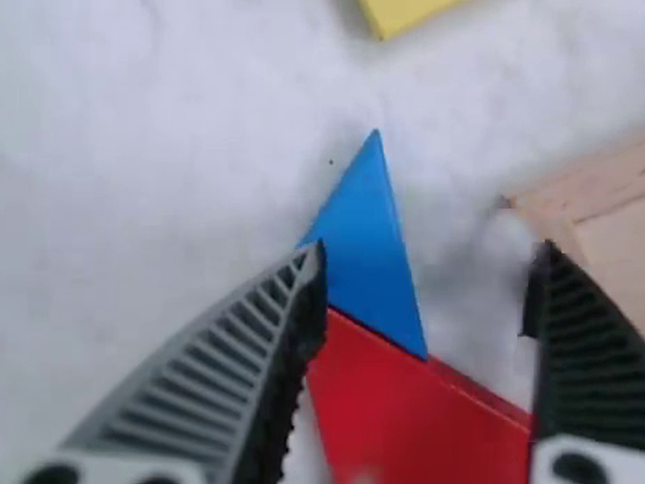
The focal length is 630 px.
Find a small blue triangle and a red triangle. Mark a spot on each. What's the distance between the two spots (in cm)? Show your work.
Small blue triangle: at (369, 271), depth ≈ 12.7 cm
Red triangle: at (403, 420), depth ≈ 13.0 cm
Difference in the image plane ≈ 3.2 cm
Depth difference = 13.0 - 12.7 = 0.3 cm
Straight-line distance = √(difference in the image plane² + depth difference²) = √(3.2² + 0.3²) = 3.2 cm
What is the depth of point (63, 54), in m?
0.128
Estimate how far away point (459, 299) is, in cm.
13.5
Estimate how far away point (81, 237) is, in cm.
13.1
